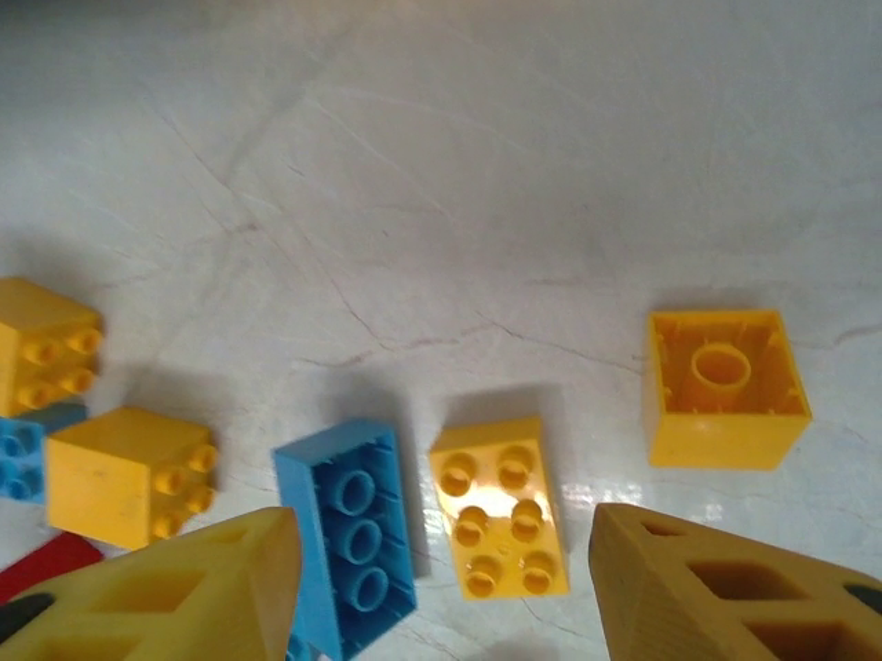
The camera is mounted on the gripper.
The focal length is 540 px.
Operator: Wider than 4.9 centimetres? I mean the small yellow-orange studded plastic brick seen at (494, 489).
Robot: No.
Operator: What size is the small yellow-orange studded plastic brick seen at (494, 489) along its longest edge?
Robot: About 5.0 centimetres.
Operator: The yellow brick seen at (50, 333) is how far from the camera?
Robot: About 17.4 centimetres.
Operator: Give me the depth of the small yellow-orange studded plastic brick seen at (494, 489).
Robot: About 15.1 centimetres.
